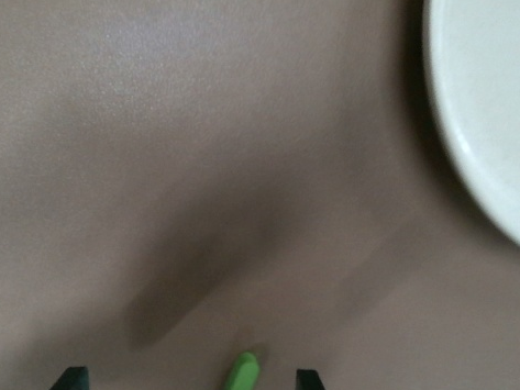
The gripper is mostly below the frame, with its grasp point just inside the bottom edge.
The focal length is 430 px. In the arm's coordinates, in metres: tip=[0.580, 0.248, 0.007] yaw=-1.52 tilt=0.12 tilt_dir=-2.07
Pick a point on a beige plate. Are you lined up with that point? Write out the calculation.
Beige plate: pixel (518, 129)
Where the gripper would land: (193, 365)
Gap right in the image ≈ 0.132 m
Gap up in the image ≈ 0.096 m
Image right, in the arm's axes = (cos(yaw), sin(yaw)) = (cos(-1.52), sin(-1.52)) = (0.051, -0.999)
Image up, in the arm's axes = (-sin(yaw), cos(yaw)) = (0.999, 0.051)
Move = gap right * image right + gap up * image up = 0.132 * (0.051, -0.999) + 0.096 * (0.999, 0.051) = (0.103, -0.127) m
Target = tip + move = (0.580, 0.248) + (0.103, -0.127) = (0.683, 0.121) m
Length of the move = sqrt(0.103^2 + (-0.127)^2) = 0.164 m
Lined up (within 0.02 m)? 0.164 >= 0.02, so no
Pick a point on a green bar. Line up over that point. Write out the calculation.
Green bar: pixel (239, 389)
Where the gripper would land: (193, 365)
Gap right in the image ≈ 0.019 m
Gap up in the image ≈ -0.009 m
Image right, in the arm's axes = (cos(yaw), sin(yaw)) = (cos(-1.52), sin(-1.52)) = (0.051, -0.999)
Image up, in the arm's axes = (-sin(yaw), cos(yaw)) = (0.999, 0.051)
Move = gap right * image right + gap up * image up = 0.019 * (0.051, -0.999) + (-0.009) * (0.999, 0.051) = (-0.008, -0.019) m
Target = tip + move = (0.580, 0.248) + (-0.008, -0.019) = (0.572, 0.229) m
Length of the move = sqrt((-0.008)^2 + (-0.019)^2) = 0.021 m
Lined up before moving (within 0.02 m)? 0.021 >= 0.02, so no
